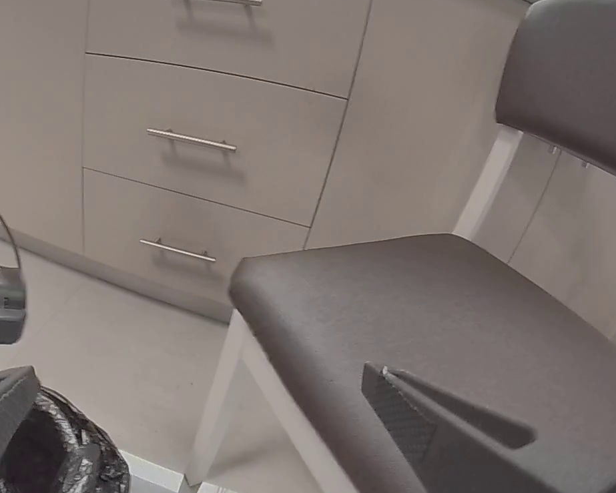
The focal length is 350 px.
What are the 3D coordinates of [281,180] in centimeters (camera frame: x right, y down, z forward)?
(-4.1, -10.8, 57.1)

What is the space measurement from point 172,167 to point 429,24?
1.537ft

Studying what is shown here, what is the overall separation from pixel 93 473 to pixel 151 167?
0.48m

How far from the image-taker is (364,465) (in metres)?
0.17

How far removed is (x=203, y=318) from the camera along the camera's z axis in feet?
2.63

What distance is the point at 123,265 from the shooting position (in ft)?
2.21

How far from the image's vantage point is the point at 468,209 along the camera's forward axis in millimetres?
504

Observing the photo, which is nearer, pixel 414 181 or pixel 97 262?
pixel 414 181

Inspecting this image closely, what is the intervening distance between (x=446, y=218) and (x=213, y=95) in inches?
17.22

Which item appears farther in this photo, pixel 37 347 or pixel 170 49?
pixel 37 347

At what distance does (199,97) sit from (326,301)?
15.90 inches

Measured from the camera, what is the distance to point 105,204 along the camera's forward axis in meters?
0.60

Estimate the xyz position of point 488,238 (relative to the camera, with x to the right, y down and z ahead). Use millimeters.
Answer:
(323, -8, 622)

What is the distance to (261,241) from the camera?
632 millimetres

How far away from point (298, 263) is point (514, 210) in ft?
1.58

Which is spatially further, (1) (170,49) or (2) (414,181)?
(2) (414,181)

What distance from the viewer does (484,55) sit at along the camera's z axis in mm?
469

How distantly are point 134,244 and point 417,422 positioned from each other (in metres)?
0.68

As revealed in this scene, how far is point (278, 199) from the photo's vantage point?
0.59 metres

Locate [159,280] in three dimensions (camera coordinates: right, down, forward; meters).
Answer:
(-0.306, 0.078, 0.687)

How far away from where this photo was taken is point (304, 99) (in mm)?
502
